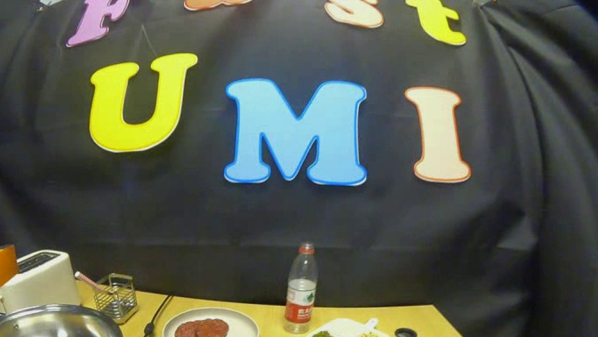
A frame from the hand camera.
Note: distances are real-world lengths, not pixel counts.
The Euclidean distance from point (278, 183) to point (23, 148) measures 850 mm.
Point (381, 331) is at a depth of 529 mm.
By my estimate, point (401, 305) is 671 mm from the camera.
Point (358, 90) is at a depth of 719 mm.
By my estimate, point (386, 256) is 680 mm from the camera.
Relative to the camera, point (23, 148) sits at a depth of 610 mm.
